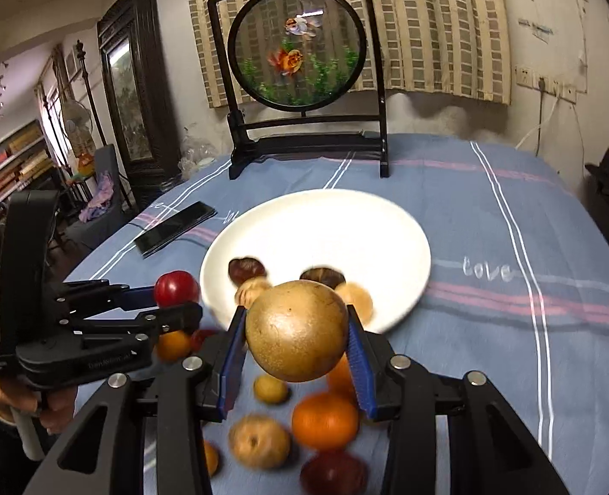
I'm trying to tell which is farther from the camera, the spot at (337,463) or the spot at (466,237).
The spot at (466,237)
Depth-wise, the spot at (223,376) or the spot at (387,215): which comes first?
The spot at (223,376)
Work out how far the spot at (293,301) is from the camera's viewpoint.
10.0 centimetres
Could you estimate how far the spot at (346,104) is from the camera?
101.6 centimetres
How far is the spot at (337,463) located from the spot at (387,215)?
28.4 centimetres
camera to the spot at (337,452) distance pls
13.1 centimetres
